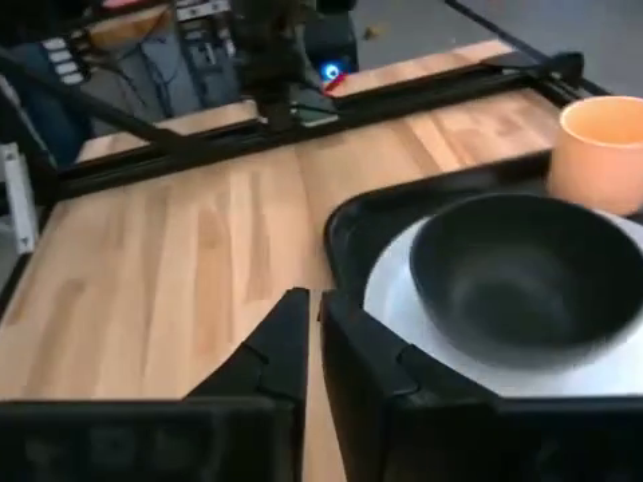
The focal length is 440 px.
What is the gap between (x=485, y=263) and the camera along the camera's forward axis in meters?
0.373

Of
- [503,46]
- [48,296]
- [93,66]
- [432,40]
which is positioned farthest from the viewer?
[432,40]

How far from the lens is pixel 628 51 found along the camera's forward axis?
2.507m

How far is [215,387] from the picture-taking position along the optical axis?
0.199 ft

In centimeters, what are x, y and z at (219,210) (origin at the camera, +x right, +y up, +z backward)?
(-13.3, 3.9, -55.6)

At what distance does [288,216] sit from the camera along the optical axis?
0.526 metres

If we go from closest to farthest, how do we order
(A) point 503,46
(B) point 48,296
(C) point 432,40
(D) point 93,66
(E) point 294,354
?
1. (E) point 294,354
2. (B) point 48,296
3. (A) point 503,46
4. (D) point 93,66
5. (C) point 432,40

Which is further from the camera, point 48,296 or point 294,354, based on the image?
point 48,296

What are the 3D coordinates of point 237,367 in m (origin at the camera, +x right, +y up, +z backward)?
(-0.013, -0.020, -0.066)

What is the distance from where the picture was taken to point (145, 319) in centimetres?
43.8

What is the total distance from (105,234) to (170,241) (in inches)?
4.18

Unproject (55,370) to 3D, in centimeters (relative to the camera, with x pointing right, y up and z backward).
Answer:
(-26.1, -12.7, -40.5)

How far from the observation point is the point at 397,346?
76 mm

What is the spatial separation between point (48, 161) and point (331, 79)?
1.491 ft

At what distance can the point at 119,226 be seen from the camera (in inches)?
22.15

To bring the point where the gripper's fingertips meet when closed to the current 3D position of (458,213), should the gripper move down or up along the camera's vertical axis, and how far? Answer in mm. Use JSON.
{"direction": "up", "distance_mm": 40}

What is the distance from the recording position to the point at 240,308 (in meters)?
0.431

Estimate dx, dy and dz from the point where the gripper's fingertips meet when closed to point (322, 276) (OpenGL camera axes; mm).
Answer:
(-1, -18, -339)

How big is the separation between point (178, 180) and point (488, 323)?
1.516 feet

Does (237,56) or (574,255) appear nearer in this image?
(574,255)

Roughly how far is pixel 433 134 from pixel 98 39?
1475 mm

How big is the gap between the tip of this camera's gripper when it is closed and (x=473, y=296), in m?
0.287

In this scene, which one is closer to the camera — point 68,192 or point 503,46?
point 68,192

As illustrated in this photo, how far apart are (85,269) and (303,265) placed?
27.4 cm

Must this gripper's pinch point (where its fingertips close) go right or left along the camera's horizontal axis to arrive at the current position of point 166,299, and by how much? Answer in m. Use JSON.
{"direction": "left", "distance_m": 0.166}

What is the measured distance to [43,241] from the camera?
1.862 ft

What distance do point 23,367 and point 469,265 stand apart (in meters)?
0.436
